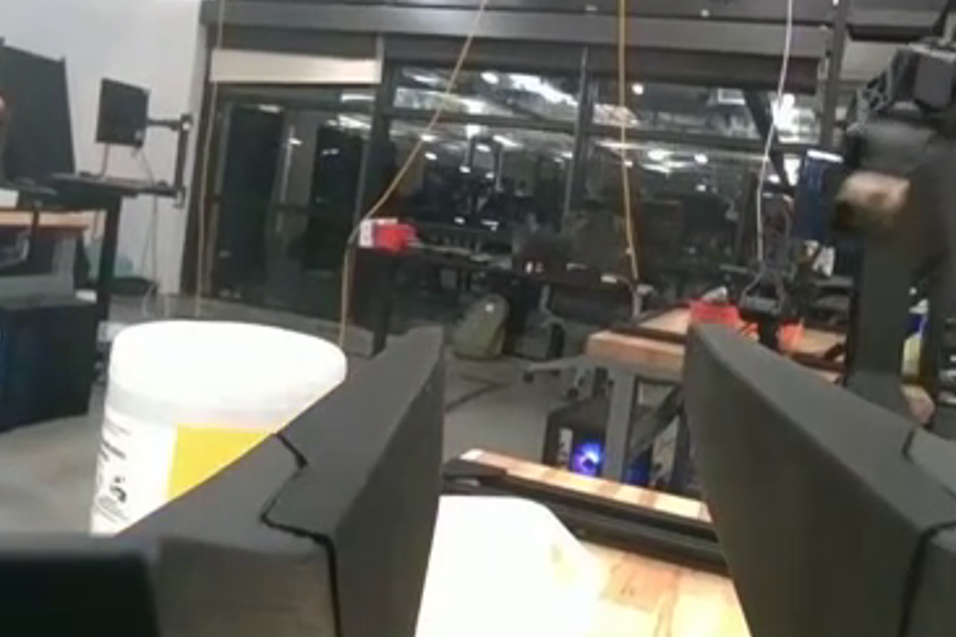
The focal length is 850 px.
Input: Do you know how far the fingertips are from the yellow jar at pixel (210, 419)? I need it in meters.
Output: 0.284
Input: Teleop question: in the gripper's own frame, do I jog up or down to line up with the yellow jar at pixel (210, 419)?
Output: down
